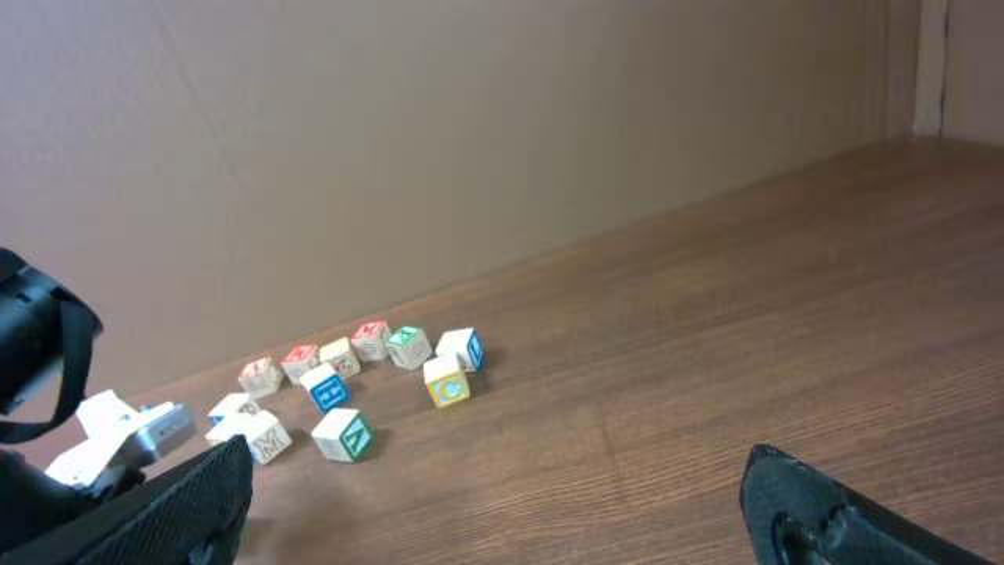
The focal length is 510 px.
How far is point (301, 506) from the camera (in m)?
0.375
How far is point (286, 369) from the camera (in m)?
0.535
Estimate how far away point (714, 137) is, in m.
0.597
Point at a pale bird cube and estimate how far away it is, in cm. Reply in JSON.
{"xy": [444, 374], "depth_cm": 42.0}
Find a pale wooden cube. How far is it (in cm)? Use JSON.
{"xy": [410, 347], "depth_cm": 49.0}
